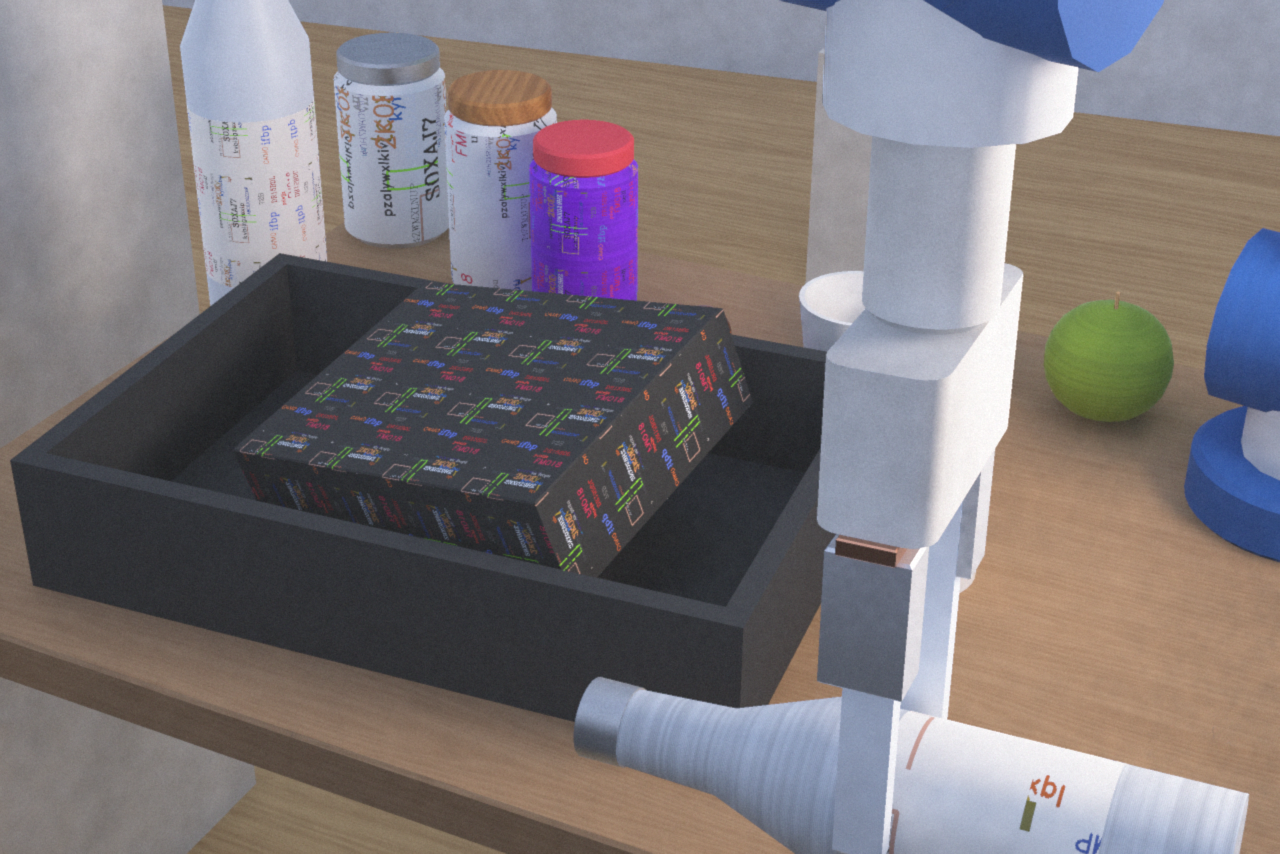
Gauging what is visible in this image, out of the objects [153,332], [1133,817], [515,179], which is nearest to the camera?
[1133,817]

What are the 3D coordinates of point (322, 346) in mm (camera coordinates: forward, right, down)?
(1161, -192, -49)

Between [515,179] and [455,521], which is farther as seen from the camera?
[515,179]

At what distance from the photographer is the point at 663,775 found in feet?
2.265

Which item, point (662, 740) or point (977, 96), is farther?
point (662, 740)

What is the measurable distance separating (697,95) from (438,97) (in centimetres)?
218.2

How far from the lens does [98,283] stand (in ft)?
4.747

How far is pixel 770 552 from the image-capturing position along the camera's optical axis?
34.59 inches

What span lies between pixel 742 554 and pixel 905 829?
37.6 centimetres

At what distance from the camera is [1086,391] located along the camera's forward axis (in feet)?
3.624

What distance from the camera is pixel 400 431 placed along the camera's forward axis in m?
0.949

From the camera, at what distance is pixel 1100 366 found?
1.096 meters

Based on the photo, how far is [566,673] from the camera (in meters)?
0.877

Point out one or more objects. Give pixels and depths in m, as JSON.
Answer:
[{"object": "jar", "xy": [493, 174], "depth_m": 1.216}]

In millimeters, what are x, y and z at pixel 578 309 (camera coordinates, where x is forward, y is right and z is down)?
(1000, -32, -61)

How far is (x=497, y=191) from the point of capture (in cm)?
122.2

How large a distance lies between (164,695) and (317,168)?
400 millimetres

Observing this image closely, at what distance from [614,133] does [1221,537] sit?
435mm
